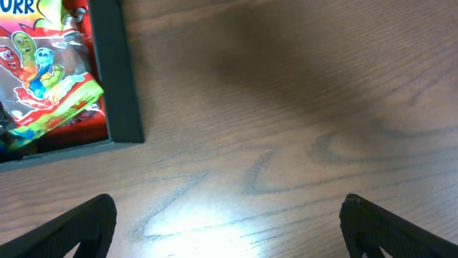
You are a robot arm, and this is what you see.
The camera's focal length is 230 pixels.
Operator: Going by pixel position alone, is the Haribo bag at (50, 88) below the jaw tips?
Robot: no
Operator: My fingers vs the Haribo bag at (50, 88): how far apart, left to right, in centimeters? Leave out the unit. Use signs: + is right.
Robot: -14.7
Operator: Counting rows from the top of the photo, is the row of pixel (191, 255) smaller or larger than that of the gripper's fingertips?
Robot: larger
